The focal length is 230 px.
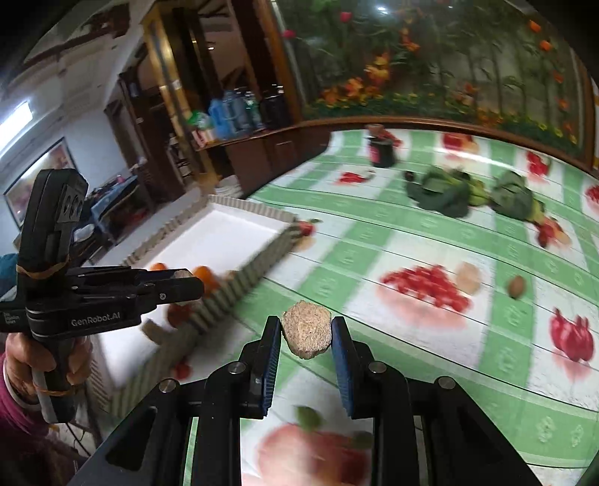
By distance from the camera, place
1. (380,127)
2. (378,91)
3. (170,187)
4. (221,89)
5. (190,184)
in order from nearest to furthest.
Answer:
(380,127) < (378,91) < (221,89) < (170,187) < (190,184)

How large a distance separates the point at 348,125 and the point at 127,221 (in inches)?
148.40

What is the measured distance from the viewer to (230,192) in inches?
73.14

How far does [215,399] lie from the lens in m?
0.060

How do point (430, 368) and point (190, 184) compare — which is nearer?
point (430, 368)

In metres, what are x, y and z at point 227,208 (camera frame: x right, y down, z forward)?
(-0.131, -0.103, 0.386)

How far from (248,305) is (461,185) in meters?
0.336

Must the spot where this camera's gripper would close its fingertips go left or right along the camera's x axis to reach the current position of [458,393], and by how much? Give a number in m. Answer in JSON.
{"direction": "right", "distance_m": 0.052}

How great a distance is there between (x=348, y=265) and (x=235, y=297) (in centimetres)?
13.0

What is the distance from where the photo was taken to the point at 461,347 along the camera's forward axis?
0.496ft

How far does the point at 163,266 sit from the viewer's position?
0.972 feet

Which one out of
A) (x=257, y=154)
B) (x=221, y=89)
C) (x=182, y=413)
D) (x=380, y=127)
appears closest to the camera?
(x=182, y=413)

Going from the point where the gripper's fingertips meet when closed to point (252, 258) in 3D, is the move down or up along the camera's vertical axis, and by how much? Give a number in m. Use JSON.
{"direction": "up", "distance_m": 0.045}

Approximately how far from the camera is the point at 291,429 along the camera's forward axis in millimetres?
140

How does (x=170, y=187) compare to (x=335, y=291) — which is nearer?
(x=335, y=291)

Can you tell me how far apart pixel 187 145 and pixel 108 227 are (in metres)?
2.197

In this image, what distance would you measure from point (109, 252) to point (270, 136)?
125.35 inches

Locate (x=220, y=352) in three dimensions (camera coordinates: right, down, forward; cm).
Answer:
(-7.9, 8.5, 20.5)

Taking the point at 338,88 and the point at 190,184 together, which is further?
the point at 190,184

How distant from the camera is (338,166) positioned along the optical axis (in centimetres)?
48.7

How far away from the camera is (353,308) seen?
0.211 meters

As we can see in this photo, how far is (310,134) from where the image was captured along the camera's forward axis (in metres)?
1.285

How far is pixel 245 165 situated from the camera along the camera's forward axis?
1.552 metres

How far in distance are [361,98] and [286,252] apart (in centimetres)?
119.9

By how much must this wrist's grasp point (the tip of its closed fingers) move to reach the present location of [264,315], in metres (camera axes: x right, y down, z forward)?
(-0.039, 0.014, 0.101)

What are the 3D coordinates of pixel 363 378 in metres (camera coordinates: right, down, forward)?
(0.022, 0.040, 0.074)

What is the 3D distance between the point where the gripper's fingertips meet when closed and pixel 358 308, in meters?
0.096
